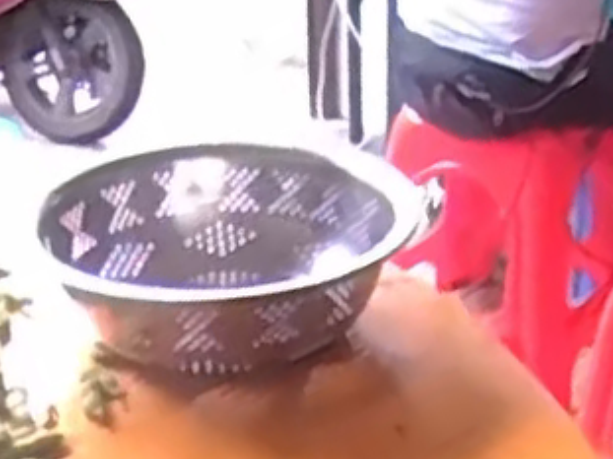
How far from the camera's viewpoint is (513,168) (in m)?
1.95

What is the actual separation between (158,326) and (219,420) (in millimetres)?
63

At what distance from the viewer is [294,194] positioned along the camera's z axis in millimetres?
873

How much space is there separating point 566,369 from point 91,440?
1467mm

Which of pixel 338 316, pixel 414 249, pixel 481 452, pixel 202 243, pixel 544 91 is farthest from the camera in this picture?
pixel 414 249

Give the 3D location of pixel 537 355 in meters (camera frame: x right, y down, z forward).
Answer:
(0.393, 0.215, 2.075)

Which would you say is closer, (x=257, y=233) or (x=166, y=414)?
(x=166, y=414)

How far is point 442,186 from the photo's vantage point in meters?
2.47

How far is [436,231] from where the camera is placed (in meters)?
2.54

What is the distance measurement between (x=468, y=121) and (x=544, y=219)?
24.2cm

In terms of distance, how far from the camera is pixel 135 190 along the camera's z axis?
34.25 inches

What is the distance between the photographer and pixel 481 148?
1.99m

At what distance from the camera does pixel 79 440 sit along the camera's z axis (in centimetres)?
67.6

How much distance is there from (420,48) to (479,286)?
622 mm

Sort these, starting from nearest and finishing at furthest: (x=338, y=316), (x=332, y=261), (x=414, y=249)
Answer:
(x=338, y=316), (x=332, y=261), (x=414, y=249)

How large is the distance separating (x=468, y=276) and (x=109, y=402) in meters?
1.88

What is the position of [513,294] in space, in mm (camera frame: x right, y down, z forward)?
(353, 111, 2079)

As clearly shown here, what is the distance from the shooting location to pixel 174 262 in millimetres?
881

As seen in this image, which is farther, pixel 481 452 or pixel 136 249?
pixel 136 249

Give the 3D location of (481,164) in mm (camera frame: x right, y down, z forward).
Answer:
(289, -107, 2010)

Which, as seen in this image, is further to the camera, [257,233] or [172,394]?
[257,233]

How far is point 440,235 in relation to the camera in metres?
2.52
